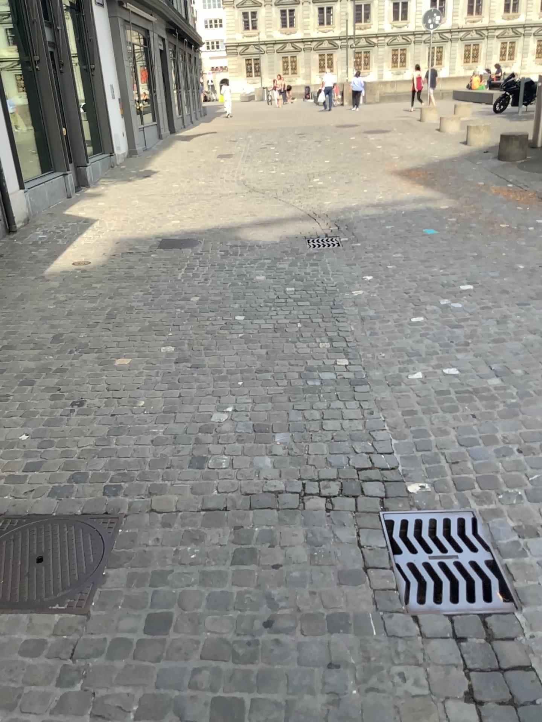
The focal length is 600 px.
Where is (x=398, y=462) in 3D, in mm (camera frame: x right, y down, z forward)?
(582, 497, 2717)

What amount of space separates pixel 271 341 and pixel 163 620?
2337mm

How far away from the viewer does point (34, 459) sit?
2.82m

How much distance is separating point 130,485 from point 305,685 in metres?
1.21

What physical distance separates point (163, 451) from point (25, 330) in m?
2.07

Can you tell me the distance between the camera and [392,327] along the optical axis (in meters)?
4.18

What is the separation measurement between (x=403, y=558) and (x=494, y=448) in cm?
83

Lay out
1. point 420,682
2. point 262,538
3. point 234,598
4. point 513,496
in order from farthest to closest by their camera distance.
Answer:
1. point 513,496
2. point 262,538
3. point 234,598
4. point 420,682

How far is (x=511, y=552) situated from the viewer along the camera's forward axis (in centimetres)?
216

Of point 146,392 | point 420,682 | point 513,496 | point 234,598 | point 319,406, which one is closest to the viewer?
point 420,682

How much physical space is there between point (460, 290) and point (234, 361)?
206 cm

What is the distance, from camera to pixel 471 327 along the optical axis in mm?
4039

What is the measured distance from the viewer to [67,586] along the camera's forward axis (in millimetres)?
2076

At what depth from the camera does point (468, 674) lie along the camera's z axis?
1728 millimetres

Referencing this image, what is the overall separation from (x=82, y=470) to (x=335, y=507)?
1.16 metres

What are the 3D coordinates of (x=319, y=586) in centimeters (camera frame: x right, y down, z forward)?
(17, 80, 204)

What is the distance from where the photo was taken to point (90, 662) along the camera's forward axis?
1.79 metres

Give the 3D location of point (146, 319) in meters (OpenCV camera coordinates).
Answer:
(-0.92, -0.26, 4.47)

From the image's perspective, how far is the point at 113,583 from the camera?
6.84 ft

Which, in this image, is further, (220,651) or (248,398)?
(248,398)

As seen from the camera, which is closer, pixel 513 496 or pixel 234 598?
pixel 234 598

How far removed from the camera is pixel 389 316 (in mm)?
4375

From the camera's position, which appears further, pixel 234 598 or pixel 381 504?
pixel 381 504
